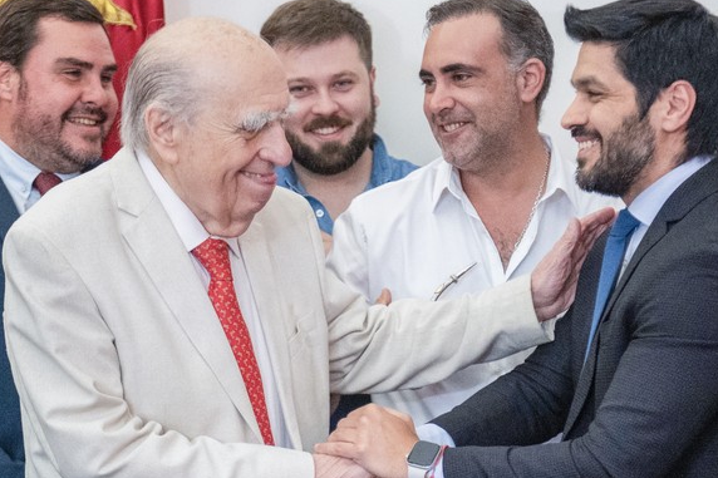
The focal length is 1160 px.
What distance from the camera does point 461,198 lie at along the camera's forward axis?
328cm

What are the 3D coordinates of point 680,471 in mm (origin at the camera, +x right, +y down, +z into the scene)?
(642, 463, 2310)

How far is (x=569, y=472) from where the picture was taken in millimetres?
2335

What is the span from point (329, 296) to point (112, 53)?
1.34 metres

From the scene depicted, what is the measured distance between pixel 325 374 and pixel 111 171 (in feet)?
2.17

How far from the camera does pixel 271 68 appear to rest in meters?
2.40

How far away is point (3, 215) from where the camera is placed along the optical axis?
3.15m

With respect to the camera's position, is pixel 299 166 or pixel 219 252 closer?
pixel 219 252

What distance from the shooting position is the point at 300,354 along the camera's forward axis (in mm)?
2553

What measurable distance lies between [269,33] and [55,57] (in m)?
0.77

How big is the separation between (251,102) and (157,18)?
1.85m

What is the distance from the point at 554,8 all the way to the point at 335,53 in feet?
2.74

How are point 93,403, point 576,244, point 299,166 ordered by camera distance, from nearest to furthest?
1. point 93,403
2. point 576,244
3. point 299,166

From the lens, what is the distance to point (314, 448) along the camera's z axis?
2.54m

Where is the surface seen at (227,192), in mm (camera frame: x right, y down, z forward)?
(-272, -96, 2415)

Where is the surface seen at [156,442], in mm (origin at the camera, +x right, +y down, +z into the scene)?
(-391, 392, 2249)

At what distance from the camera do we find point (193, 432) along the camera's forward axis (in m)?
2.34

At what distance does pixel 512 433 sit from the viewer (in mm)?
2795

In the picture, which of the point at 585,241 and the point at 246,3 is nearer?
the point at 585,241

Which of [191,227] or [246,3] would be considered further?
[246,3]

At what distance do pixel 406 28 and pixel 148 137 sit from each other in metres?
2.02

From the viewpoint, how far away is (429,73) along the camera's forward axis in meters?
3.45

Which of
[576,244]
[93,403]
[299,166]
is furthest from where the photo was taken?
[299,166]
